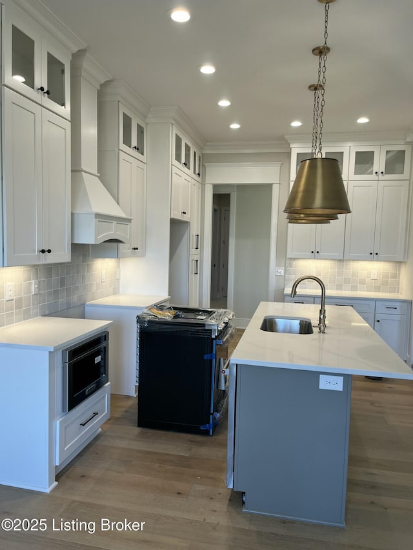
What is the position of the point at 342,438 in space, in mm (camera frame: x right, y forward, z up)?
(719, 2082, -860)

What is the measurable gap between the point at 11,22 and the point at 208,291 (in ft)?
14.5

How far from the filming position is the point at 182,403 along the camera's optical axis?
122 inches

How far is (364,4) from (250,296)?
505 centimetres

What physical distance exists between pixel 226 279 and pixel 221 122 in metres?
4.91

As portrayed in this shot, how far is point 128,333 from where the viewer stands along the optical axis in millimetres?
3812

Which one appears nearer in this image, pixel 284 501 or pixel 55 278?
pixel 284 501

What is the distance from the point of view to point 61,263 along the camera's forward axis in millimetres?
3391

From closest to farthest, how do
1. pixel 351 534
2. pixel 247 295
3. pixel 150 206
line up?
pixel 351 534, pixel 150 206, pixel 247 295

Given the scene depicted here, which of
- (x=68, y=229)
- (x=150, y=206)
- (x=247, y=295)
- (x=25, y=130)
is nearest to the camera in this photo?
(x=25, y=130)

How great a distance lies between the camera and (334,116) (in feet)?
14.8

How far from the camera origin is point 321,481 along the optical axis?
212 cm

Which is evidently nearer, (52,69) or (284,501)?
(284,501)

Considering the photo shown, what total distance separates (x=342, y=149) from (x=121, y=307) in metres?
3.55

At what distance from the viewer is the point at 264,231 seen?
22.6 feet

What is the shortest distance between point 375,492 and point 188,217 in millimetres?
3760

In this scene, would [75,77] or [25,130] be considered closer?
[25,130]

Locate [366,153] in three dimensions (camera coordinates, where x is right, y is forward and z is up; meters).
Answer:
(2.09, 5.18, 1.59)

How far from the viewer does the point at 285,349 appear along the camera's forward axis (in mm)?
2279

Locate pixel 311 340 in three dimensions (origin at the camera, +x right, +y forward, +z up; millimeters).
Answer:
(666, 2512, -418)

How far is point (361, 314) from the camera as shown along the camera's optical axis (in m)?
4.99

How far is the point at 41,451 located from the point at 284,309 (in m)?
2.23

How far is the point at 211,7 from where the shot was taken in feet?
8.12
